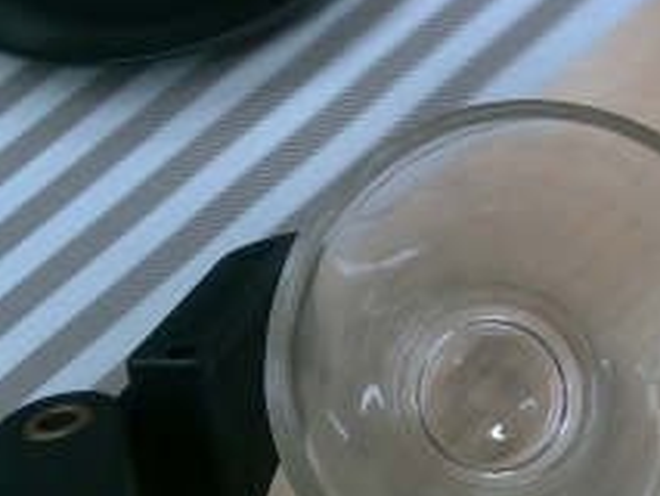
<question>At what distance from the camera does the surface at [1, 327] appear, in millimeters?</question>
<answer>243 mm.</answer>
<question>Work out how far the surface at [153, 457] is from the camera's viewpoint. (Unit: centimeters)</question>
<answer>8 cm.</answer>
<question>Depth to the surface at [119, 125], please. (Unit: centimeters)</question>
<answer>25 cm.</answer>
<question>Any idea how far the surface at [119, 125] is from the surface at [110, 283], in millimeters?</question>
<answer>56 mm.</answer>
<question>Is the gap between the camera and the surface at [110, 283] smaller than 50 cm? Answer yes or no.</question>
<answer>Yes.</answer>
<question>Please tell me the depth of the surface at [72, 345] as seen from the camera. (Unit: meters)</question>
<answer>0.24 m.</answer>
